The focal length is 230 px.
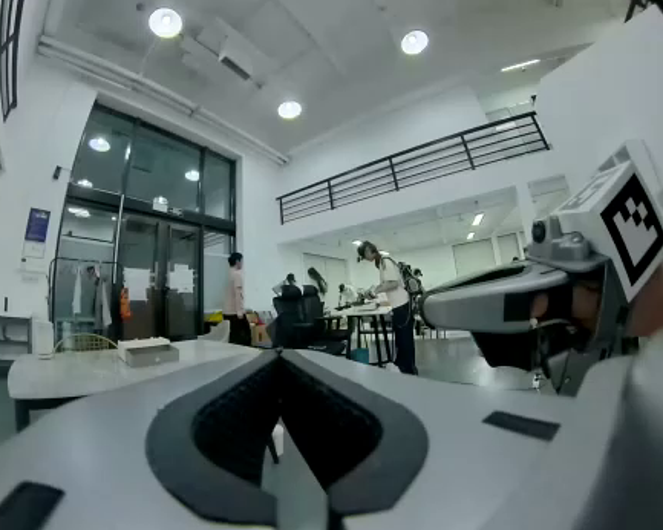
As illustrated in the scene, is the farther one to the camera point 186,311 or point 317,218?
point 317,218

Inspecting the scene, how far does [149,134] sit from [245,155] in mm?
2388

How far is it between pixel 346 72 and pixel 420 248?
6247 millimetres

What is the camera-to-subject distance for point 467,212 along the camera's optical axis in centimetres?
483.8

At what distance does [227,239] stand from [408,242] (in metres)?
5.638

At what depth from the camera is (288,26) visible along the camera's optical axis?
10.104 feet

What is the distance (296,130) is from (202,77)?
2.857 m

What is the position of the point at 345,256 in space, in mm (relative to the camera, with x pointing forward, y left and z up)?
(8266, -490, 290)

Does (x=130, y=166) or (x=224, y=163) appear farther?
(x=224, y=163)

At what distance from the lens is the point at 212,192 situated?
458.8 centimetres

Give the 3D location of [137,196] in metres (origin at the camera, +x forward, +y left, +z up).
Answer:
(3.004, 3.346, 1.152)

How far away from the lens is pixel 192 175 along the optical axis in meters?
4.121

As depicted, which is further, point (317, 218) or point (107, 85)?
point (317, 218)

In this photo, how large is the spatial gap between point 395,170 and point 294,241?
2.939 metres

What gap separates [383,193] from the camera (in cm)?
479.3

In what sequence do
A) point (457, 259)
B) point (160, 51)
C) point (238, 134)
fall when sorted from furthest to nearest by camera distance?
point (457, 259), point (238, 134), point (160, 51)

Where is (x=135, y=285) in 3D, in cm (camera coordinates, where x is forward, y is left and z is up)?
(291.8, 312.9, -42.4)

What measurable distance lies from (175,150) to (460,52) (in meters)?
6.657

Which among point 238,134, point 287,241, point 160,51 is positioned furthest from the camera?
point 287,241

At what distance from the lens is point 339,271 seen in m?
8.353

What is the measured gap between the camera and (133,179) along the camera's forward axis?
9.683 ft

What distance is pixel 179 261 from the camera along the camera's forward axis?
12.173 ft

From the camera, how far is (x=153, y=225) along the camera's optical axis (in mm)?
3263
